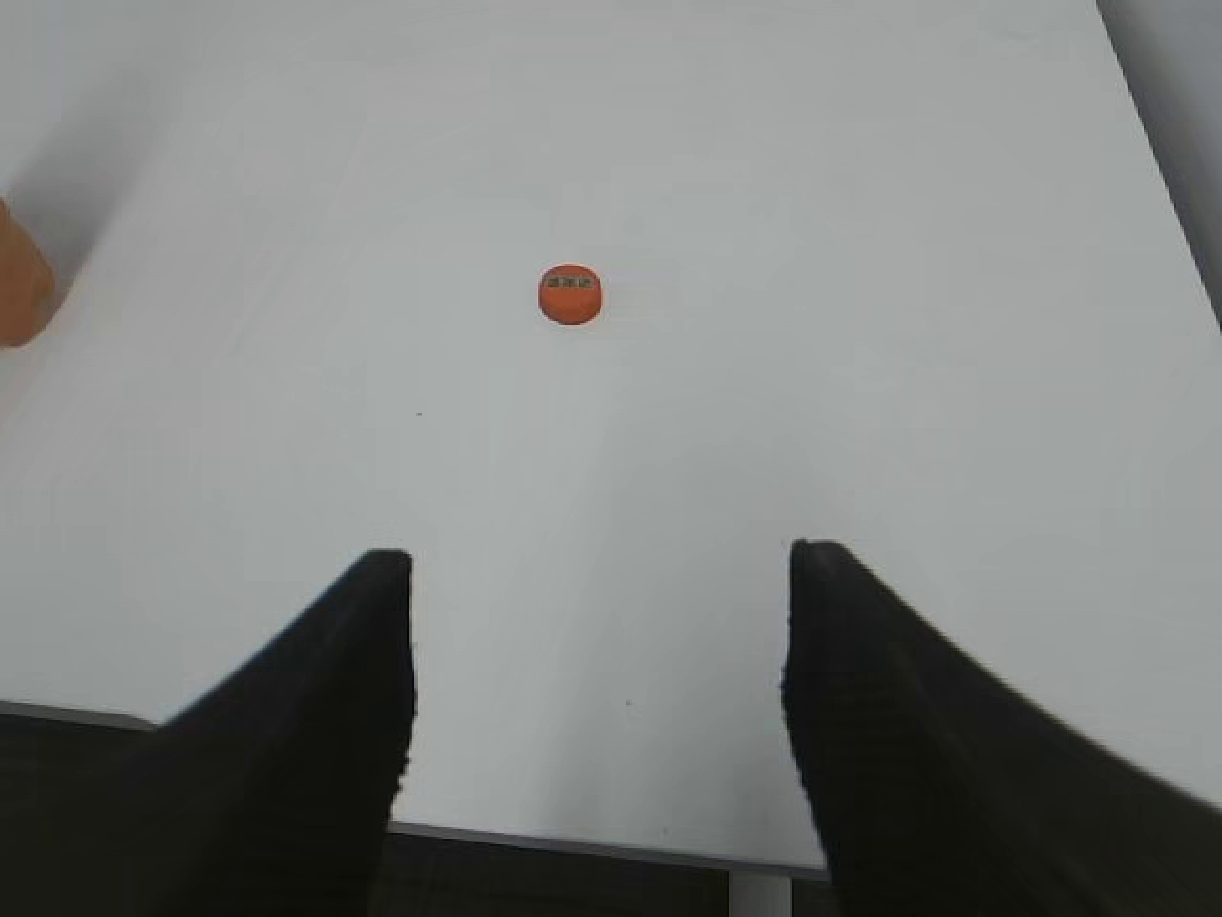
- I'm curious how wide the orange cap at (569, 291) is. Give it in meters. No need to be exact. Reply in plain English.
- The real-world width of the orange cap at (569, 291) is close to 0.03 meters.
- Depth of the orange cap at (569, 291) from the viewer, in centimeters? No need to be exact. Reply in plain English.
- The orange cap at (569, 291) lies at roughly 43 centimeters from the camera.
